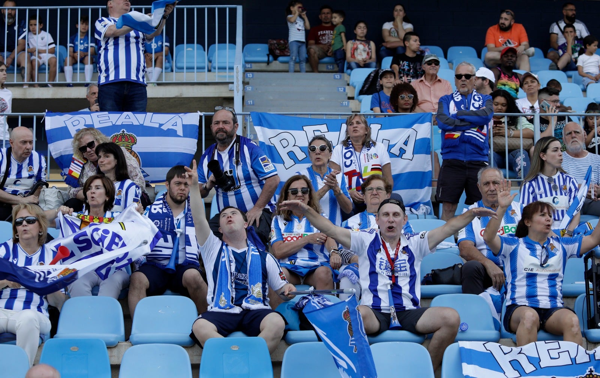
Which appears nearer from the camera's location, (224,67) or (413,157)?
(413,157)

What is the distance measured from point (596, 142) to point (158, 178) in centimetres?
451

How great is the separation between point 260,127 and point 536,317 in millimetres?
5703

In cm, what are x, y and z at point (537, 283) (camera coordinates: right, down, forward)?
(159, 63, 1023)

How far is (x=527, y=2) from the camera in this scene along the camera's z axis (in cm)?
2616

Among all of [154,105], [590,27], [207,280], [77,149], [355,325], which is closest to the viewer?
[355,325]

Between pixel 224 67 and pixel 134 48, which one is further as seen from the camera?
pixel 224 67

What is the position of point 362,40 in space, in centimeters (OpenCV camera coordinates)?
(91, -216, 2216)

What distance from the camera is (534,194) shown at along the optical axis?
12.8m

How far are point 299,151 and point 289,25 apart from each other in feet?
24.2

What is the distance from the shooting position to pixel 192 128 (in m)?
14.9

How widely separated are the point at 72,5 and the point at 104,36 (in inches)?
399

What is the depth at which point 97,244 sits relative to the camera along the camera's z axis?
10734 mm

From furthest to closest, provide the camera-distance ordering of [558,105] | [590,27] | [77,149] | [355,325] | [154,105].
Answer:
[590,27] → [154,105] → [558,105] → [77,149] → [355,325]

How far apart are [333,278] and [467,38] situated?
50.1 ft

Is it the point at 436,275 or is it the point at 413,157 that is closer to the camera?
the point at 436,275

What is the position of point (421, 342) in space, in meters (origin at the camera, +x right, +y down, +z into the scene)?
(0.78, 0.99, 9.78)

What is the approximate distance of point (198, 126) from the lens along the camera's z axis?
15.0 meters

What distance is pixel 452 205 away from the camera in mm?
13891

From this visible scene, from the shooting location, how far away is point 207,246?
1007 centimetres

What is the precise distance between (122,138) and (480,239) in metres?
4.30

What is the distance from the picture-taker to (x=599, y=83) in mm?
21109

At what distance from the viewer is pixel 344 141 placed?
14156 mm
